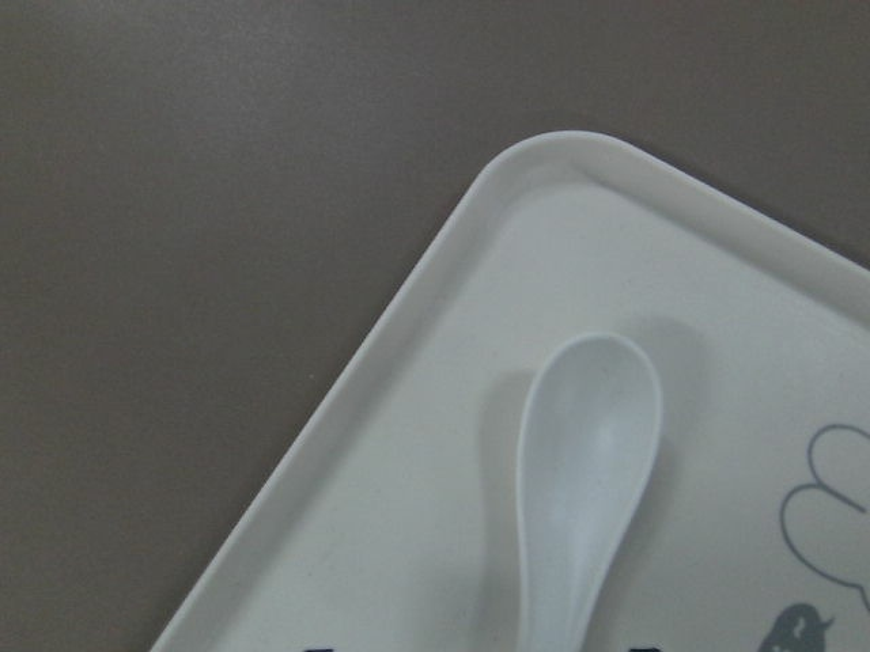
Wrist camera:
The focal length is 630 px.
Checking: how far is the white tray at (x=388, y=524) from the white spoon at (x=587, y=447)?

60 mm.

